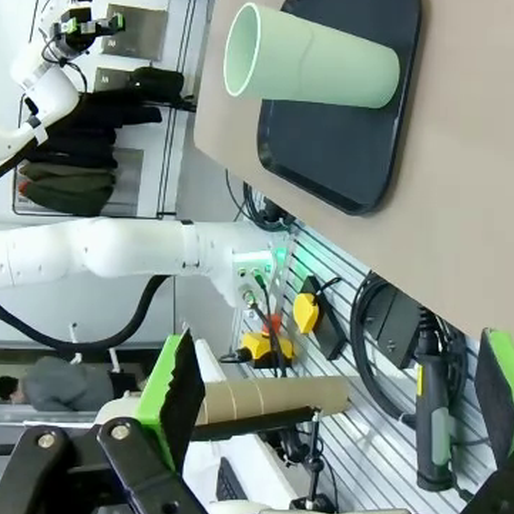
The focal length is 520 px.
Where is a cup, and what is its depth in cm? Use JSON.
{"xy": [284, 56], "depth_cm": 43.1}
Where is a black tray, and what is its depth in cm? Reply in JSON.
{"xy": [333, 150], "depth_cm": 61.1}
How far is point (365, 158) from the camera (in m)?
0.56
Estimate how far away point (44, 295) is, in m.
4.18
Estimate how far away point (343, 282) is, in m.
0.84
